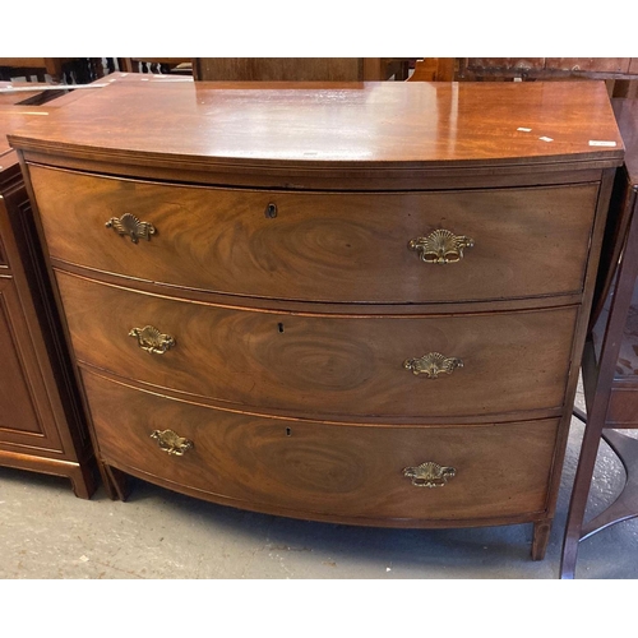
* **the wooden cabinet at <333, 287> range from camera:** 176.7 cm.
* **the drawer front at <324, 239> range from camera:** 172.4 cm.
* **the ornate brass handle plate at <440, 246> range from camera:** 170.4 cm.
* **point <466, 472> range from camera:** 195.4 cm.
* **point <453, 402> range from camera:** 186.6 cm.
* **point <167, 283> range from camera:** 185.4 cm.
